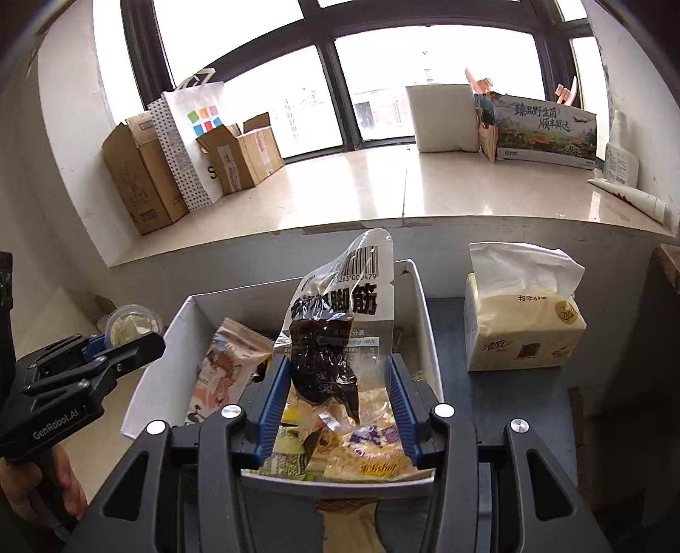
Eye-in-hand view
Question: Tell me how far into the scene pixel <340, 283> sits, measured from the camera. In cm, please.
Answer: The depth is 11.9 centimetres.

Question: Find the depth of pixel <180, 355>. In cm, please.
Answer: I'd estimate 28.3 centimetres.

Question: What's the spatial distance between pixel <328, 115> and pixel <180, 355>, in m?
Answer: Straight line: 0.818 metres.

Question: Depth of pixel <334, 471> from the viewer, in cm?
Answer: About 17.4 centimetres from the camera.

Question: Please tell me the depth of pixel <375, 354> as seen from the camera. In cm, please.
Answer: Maybe 11.2 centimetres.

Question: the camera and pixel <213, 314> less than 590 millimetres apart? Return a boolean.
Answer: true

